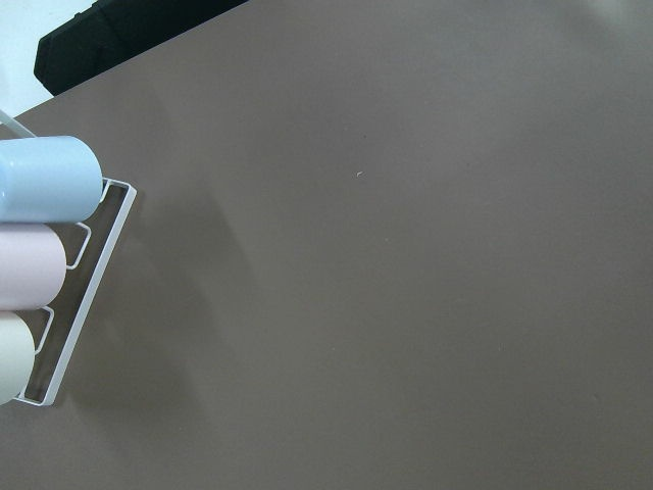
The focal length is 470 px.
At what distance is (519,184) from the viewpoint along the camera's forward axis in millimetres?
473

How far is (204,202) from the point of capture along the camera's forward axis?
1.629ft

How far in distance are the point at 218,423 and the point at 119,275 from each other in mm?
179

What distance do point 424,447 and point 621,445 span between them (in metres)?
0.162

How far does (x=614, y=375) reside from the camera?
410mm

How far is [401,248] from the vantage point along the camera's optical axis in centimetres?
46.2

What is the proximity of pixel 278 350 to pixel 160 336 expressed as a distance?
0.115 meters

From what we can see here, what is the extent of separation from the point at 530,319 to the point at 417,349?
0.347 ft

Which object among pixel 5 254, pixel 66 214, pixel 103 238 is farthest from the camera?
pixel 103 238

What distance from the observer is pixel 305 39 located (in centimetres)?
55.1

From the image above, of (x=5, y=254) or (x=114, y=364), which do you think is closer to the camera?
(x=5, y=254)

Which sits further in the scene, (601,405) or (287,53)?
(287,53)

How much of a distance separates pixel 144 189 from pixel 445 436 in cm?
38.5

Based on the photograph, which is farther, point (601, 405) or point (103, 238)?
point (103, 238)

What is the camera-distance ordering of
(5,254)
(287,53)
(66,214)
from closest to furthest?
1. (5,254)
2. (66,214)
3. (287,53)

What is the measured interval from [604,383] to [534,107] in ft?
0.917

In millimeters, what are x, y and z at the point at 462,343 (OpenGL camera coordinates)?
(123, -87, -430)

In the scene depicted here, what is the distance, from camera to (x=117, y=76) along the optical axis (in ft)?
1.830

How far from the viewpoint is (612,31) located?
1.702 feet

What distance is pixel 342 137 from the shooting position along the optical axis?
50.7cm

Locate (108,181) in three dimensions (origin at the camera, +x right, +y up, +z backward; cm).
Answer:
(-23.0, 7.0, -50.1)

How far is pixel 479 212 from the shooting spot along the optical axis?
467mm

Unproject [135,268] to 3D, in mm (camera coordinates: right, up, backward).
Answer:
(-194, -21, -480)
